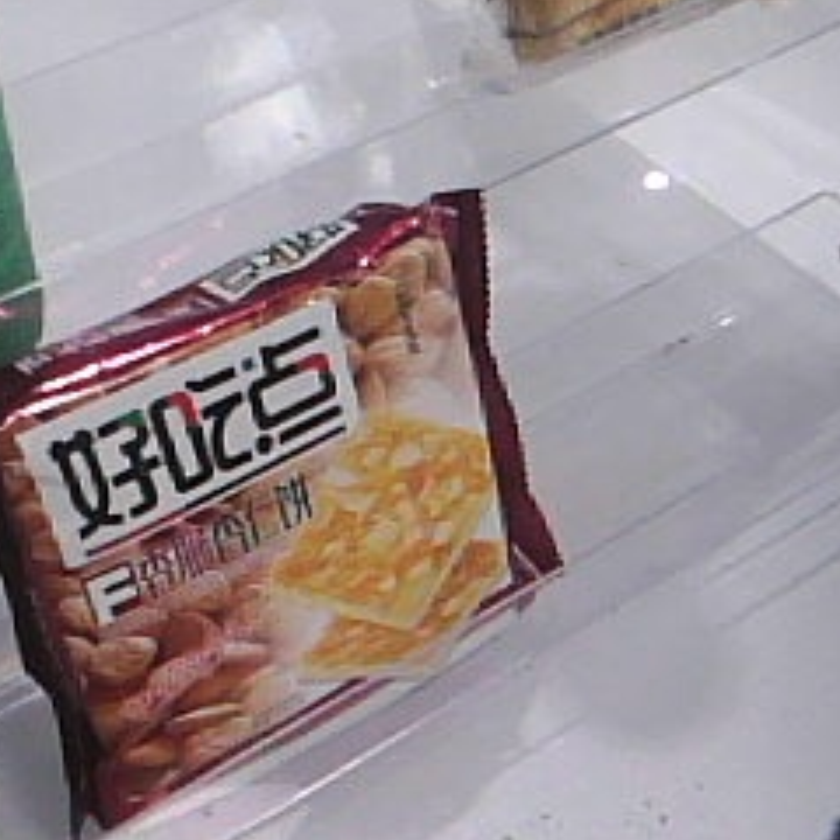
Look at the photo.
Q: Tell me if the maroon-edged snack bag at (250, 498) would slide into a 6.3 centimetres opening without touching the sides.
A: No.
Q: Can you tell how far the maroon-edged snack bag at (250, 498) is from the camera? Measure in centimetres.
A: 39.9
